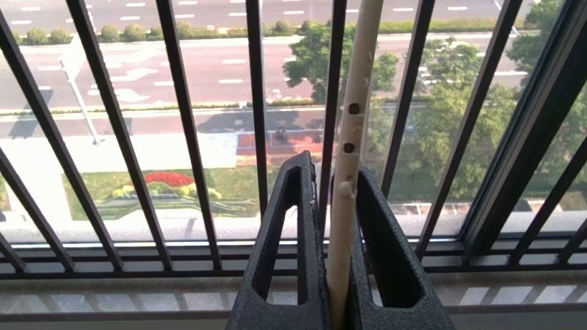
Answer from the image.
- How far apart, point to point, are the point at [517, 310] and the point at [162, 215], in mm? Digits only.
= 917
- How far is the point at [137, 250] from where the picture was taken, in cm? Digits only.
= 120.7
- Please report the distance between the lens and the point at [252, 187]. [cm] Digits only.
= 102.4
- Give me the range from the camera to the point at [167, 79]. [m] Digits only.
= 0.799
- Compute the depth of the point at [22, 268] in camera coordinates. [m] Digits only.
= 1.159
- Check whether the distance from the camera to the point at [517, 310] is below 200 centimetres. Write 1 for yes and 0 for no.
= 1
